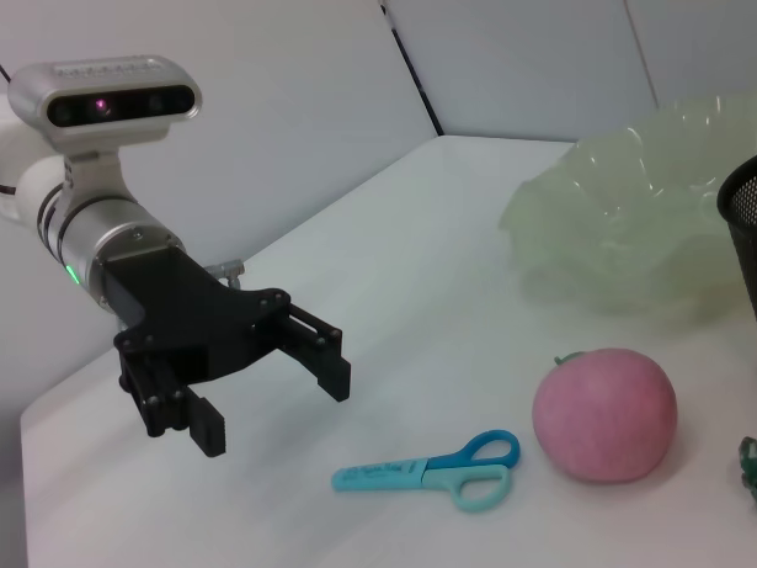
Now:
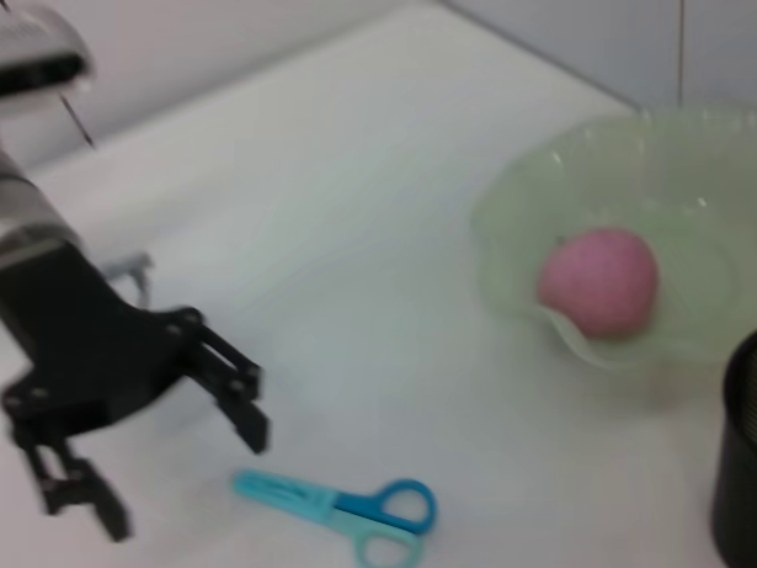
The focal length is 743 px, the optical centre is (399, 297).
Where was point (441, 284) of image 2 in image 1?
[491, 300]
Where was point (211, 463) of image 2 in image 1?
[313, 478]
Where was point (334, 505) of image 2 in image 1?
[427, 467]
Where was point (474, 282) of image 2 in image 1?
[520, 291]
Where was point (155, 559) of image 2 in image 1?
[274, 558]
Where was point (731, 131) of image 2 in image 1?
[707, 110]
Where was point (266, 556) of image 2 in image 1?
[373, 525]
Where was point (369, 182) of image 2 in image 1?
[416, 258]
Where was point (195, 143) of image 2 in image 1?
[265, 282]
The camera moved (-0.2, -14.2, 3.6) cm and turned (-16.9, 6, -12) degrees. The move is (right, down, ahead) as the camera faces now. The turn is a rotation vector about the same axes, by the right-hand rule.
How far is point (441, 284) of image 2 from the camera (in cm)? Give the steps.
In image 1: (491, 300)
Lens distortion: small
Without the rotation = (491, 300) rotated by (16.9, -6, 12) degrees = (436, 89)
Disparity in y = 89 - 284 = -195 px
Pixels from centre = 89 - 297 = -208 px
Depth = (focal length * move down - pixels from centre * move ahead) / disparity = (743 * (-14.2) - (-208) * 3.6) / (-195) = (-10550.6 - (-748.8)) / (-195) = -9801.8 / (-195) = 50.3 cm
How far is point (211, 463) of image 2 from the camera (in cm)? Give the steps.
In image 1: (313, 478)
Lens distortion: small
Without the rotation = (313, 478) rotated by (16.9, -6, 12) degrees = (223, 228)
Disparity in y = 228 - 463 = -235 px
Pixels from centre = 228 - 297 = -69 px
Depth = (focal length * move down - pixels from centre * move ahead) / disparity = (743 * (-14.2) - (-69) * 3.6) / (-235) = (-10550.6 - (-248.4)) / (-235) = -10302.2 / (-235) = 43.8 cm
